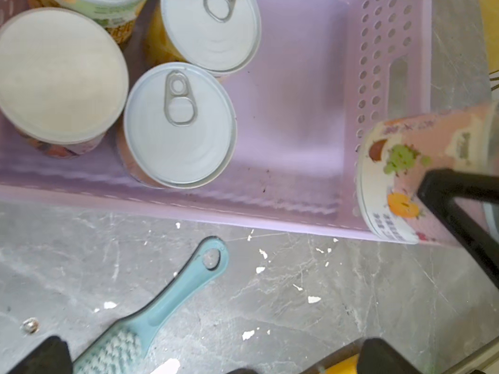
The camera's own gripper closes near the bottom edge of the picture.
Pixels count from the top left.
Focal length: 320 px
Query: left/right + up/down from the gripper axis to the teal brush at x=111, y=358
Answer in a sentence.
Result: The gripper should go 6.9 cm to the left and 11.8 cm down.
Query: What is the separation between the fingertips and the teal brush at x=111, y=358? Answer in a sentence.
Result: The distance from the fingertips to the teal brush at x=111, y=358 is 15.9 cm.
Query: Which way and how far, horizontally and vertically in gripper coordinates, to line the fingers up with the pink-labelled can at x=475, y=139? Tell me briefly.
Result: It's 12.2 cm to the right and 3.7 cm up.
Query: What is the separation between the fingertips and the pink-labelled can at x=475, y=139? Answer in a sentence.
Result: The distance from the fingertips to the pink-labelled can at x=475, y=139 is 14.7 cm.
